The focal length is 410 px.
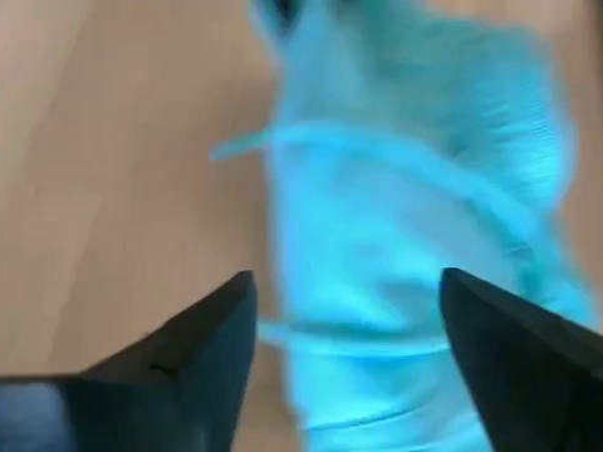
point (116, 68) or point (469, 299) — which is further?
point (116, 68)

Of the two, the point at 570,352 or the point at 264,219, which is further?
the point at 264,219

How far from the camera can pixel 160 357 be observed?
6.2cm

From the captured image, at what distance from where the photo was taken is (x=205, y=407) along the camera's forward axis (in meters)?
0.067

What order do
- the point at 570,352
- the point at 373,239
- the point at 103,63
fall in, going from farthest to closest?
the point at 103,63 → the point at 373,239 → the point at 570,352

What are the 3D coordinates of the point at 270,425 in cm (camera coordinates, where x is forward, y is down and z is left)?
(22.3, 10.9, 1.7)

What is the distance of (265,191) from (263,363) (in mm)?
107

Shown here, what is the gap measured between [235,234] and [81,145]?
0.108 meters

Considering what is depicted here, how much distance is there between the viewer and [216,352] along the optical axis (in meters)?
0.071

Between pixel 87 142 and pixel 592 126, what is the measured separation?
1.346ft

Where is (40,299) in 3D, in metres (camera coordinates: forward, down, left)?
(0.217, 0.039, 0.138)

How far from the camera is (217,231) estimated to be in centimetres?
25.1

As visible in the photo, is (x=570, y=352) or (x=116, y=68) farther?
(x=116, y=68)

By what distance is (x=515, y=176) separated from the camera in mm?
247

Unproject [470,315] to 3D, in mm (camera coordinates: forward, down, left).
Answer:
(86, 19, -36)

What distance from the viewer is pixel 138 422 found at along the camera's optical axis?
47 mm

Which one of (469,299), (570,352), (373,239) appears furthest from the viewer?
(373,239)

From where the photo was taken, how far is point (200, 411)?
0.214 ft

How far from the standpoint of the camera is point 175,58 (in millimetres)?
283

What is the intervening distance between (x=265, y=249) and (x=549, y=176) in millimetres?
185

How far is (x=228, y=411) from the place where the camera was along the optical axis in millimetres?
80

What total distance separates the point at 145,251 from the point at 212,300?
0.169 meters

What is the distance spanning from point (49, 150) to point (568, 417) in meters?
0.274
